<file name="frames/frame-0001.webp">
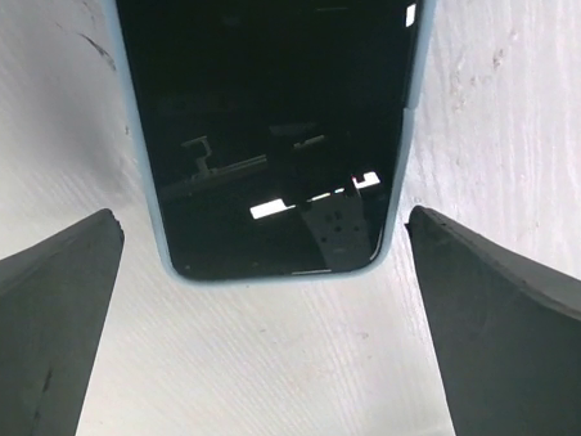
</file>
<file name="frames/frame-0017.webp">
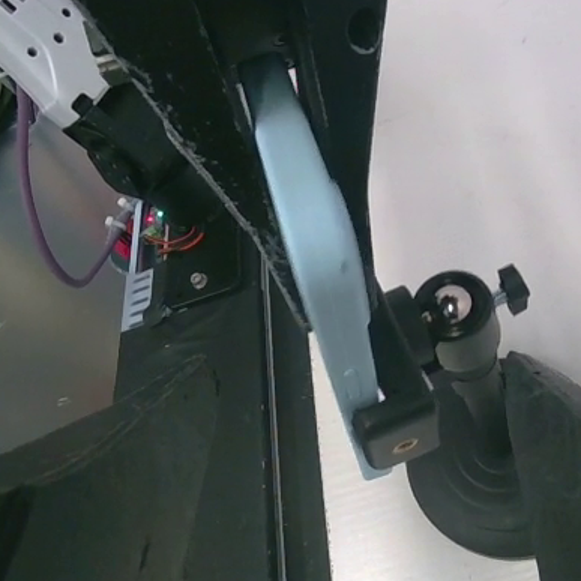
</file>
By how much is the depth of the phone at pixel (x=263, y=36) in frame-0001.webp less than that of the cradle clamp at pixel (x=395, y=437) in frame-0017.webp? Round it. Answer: 0.04 metres
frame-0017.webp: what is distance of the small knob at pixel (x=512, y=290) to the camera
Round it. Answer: 0.21 metres
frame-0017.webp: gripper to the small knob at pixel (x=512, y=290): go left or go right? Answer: right
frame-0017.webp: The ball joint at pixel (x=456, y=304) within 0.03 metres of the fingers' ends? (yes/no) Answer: no
